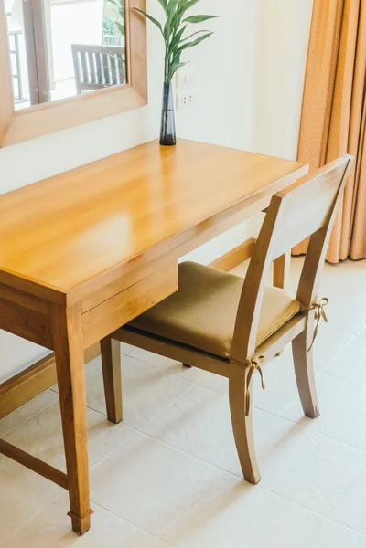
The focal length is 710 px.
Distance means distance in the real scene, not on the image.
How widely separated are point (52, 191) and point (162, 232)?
430 millimetres

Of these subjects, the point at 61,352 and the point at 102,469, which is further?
the point at 102,469

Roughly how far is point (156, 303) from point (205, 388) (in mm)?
679

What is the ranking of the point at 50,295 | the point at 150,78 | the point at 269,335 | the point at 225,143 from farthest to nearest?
the point at 225,143 > the point at 150,78 > the point at 269,335 > the point at 50,295

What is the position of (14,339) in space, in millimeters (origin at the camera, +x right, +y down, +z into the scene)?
(-501, 194, 2094)

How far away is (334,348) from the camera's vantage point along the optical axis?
8.25ft

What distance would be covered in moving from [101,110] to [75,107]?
0.35 ft

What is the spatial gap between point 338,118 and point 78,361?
1.87 m

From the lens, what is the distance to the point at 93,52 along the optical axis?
6.69ft

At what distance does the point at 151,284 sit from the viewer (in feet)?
5.35

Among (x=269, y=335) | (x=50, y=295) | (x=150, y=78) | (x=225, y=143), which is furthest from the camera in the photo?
(x=225, y=143)

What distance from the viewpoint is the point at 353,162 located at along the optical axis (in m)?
2.97

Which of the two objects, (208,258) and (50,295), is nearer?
(50,295)

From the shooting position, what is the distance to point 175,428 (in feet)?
6.86

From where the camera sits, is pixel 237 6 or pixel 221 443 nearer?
pixel 221 443

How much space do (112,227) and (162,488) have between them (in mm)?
717

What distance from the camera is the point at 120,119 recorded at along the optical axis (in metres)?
2.23

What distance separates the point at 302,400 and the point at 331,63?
147 cm

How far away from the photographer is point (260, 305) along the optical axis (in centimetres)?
168

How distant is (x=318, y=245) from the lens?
6.09ft

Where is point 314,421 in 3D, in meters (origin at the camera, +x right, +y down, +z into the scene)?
(0.40, 0.45, 2.13)

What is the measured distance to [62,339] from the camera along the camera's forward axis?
1.45m

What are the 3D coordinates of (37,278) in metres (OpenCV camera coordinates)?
(-0.29, 0.01, 1.41)
